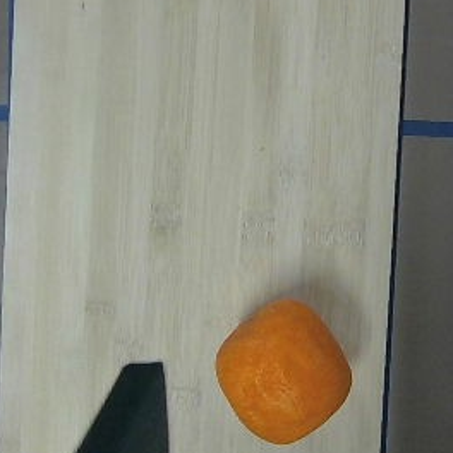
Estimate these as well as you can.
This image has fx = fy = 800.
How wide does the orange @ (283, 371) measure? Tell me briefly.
Best guess: 67mm.
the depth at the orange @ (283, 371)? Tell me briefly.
425mm, roughly.
